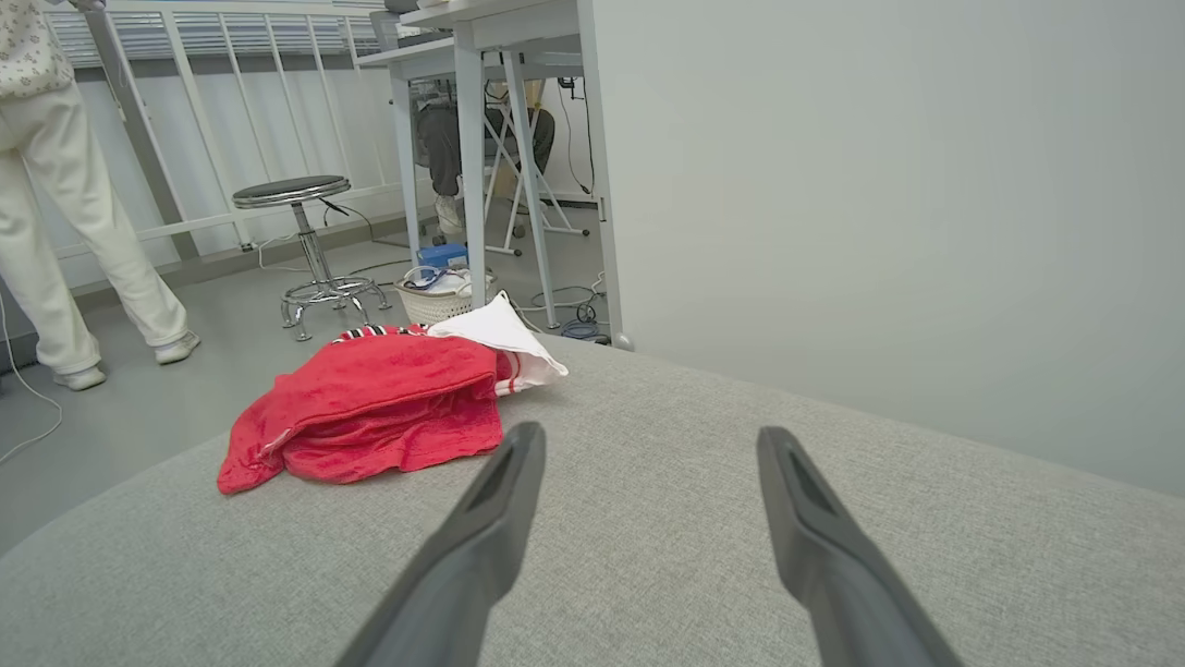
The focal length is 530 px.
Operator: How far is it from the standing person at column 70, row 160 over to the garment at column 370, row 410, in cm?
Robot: 180.9 cm
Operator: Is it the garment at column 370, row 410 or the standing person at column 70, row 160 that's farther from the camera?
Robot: the standing person
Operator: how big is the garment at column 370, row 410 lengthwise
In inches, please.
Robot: 7.8 in
